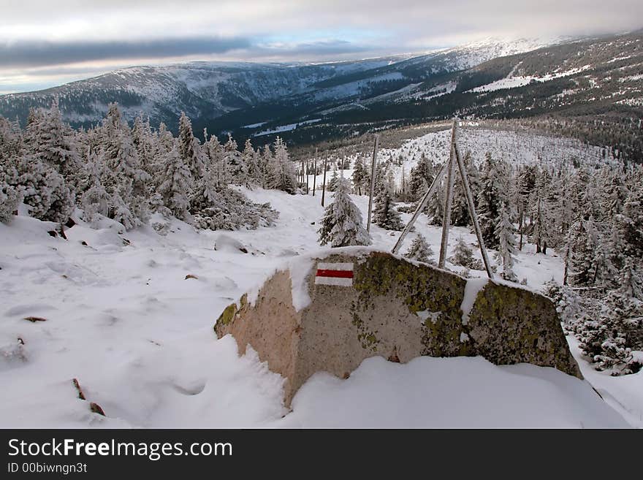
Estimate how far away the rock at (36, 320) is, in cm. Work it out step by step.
Opposite edges: (23, 318), (46, 321)
Actual size ≈ 35.8 cm
Apparent size = √((46 − 23)² + (321 − 318)²) = 23 px
Focal length ≈ 380 px
Depth = focal length × actual size / apparent size = 380 × 35.8 / 23 = 591.5 cm
